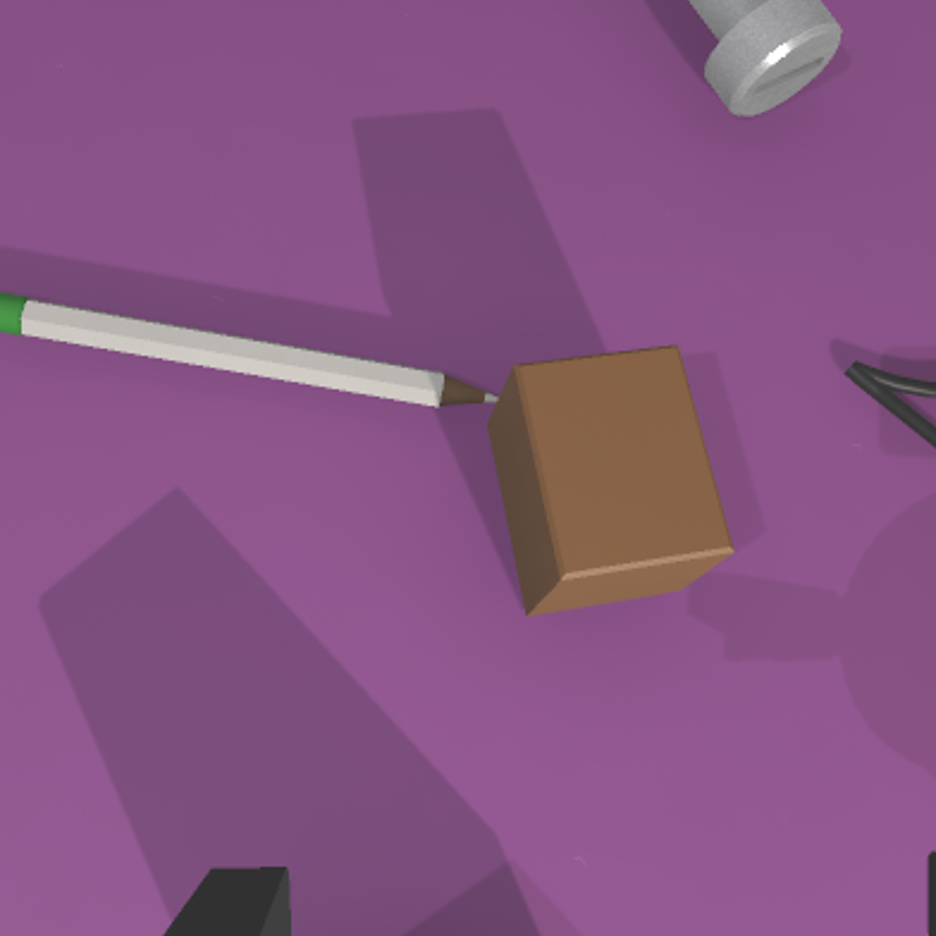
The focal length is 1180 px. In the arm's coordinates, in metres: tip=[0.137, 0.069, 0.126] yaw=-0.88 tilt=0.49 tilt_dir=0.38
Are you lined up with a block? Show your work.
Block: at (605, 478)
Going straight down, the gripper lands at: (413, 880)
Gap right in the picture ≈ 0.039 m
Gap up in the picture ≈ 0.082 m
Picture right, in the arm's axes = (cos(yaw), sin(yaw)) = (cos(-0.88), sin(-0.88)) = (0.637, -0.771)
Picture up, in the arm's axes = (-sin(yaw), cos(yaw)) = (0.771, 0.637)
Move = gap right × picture right + gap up × picture up = 0.039 × (0.637, -0.771) + 0.082 × (0.771, 0.637) = (0.088, 0.022) m
Goal = tip + move = (0.137, 0.069) + (0.088, 0.022) = (0.225, 0.091) m
Distance to move = √(0.088² + 0.022²) = 0.091 m
Lined up (within 0.02 m)? 0.091 ≥ 0.02, so no
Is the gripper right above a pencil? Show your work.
Pencil: at (216, 349)
Going straight down, the gripper lands at: (413, 880)
Gap right in the picture ≈ -0.051 m
Gap up in the picture ≈ 0.124 m
Picture right, in the arm's axes = (cos(yaw), sin(yaw)) = (cos(-0.88), sin(-0.88)) = (0.637, -0.771)
Picture up, in the arm's axes = (-sin(yaw), cos(yaw)) = (0.771, 0.637)
Move = gap right × picture right + gap up × picture up = -0.051 × (0.637, -0.771) + 0.124 × (0.771, 0.637) = (0.063, 0.118) m
Goal = tip + move = (0.137, 0.069) + (0.063, 0.118) = (0.200, 0.187) m
Distance to move = √(0.063² + 0.118²) = 0.134 m
Lined up (within 0.02 m)? 0.134 ≥ 0.02, so no
